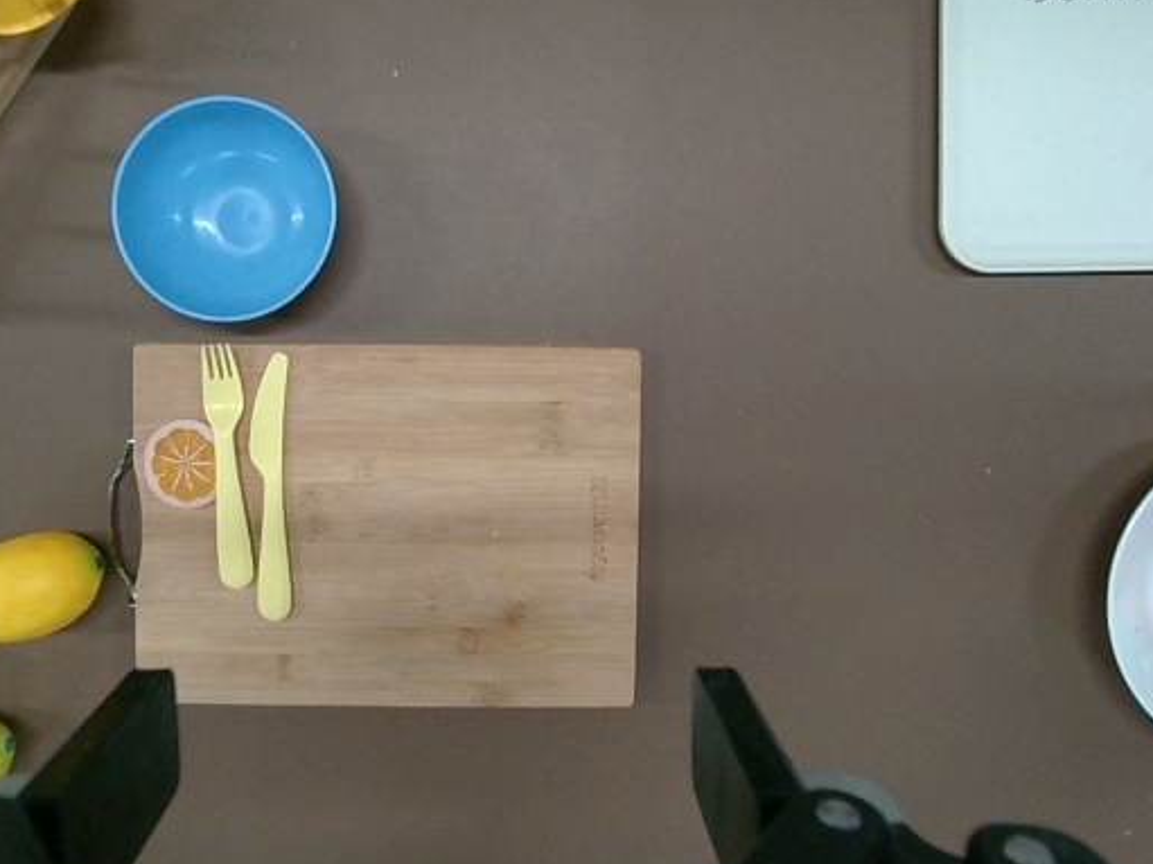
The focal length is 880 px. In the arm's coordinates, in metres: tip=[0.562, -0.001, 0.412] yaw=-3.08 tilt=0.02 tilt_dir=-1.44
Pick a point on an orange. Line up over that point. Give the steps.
Orange: at (181, 447)
Going straight down, the gripper lands at: (478, 409)
Error right in the image ≈ -0.192 m
Error up in the image ≈ -0.021 m
Image right, in the arm's axes = (cos(yaw), sin(yaw)) = (cos(-3.08), sin(-3.08)) = (-0.998, -0.062)
Image up, in the arm's axes = (-sin(yaw), cos(yaw)) = (0.062, -0.998)
Move = error right × image right + error up × image up = -0.192 × (-0.998, -0.062) + (-0.021) × (0.062, -0.998) = (0.190, 0.033) m
New position = tip + move = (0.562, -0.001) + (0.190, 0.033) = (0.752, 0.032) m
Distance to move = √(0.190² + 0.033²) = 0.193 m
Already lined up (within 0.02 m)? 0.193 ≥ 0.02, so no
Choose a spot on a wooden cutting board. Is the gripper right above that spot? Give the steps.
Wooden cutting board: at (463, 481)
Going straight down, the gripper lands at: (478, 409)
Error right in the image ≈ -0.010 m
Error up in the image ≈ -0.046 m
Image right, in the arm's axes = (cos(yaw), sin(yaw)) = (cos(-3.08), sin(-3.08)) = (-0.998, -0.062)
Image up, in the arm's axes = (-sin(yaw), cos(yaw)) = (0.062, -0.998)
Move = error right × image right + error up × image up = -0.010 × (-0.998, -0.062) + (-0.046) × (0.062, -0.998) = (0.007, 0.047) m
New position = tip + move = (0.562, -0.001) + (0.007, 0.047) = (0.569, 0.046) m
Distance to move = √(0.007² + 0.047²) = 0.048 m
Lined up (within 0.02 m)? 0.048 ≥ 0.02, so no
